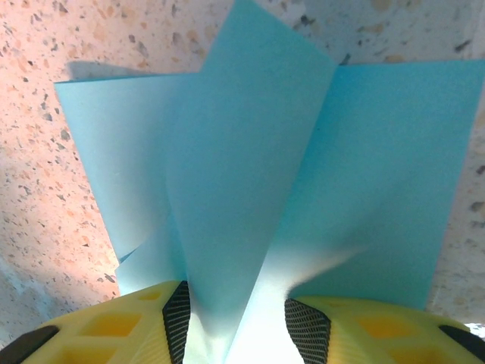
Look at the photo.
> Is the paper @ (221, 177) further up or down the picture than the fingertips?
up
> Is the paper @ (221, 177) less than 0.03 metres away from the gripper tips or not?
no
